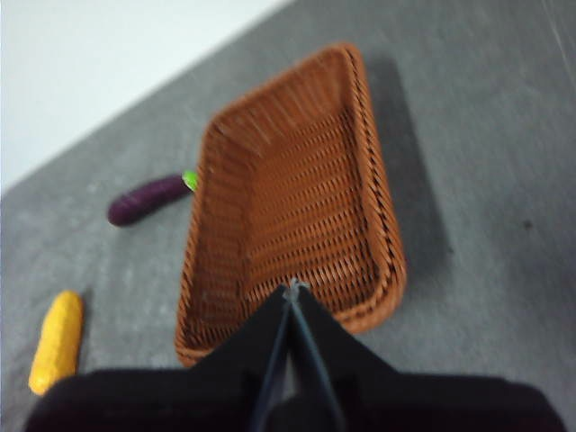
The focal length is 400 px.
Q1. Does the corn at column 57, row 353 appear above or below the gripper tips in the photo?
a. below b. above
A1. a

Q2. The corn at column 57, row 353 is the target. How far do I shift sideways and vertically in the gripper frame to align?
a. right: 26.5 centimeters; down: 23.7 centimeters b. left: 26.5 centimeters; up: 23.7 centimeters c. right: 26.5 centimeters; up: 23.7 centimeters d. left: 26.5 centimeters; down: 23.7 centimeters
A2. d

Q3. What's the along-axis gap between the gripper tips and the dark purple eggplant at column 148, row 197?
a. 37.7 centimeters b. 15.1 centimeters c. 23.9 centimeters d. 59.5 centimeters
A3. a

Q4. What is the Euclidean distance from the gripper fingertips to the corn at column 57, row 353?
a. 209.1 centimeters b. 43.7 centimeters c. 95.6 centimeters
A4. b

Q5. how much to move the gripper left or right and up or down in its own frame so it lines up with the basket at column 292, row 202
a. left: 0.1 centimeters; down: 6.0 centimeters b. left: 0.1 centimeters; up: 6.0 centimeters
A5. a

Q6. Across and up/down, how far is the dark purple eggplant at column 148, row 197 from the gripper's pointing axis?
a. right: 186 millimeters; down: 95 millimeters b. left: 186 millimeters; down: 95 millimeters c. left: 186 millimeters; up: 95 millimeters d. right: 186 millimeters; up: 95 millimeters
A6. b

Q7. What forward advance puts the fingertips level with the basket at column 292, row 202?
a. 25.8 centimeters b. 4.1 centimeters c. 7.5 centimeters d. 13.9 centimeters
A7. a

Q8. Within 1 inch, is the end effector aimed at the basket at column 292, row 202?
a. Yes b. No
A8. b

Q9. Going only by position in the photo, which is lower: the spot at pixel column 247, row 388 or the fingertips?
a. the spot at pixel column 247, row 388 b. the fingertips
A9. a

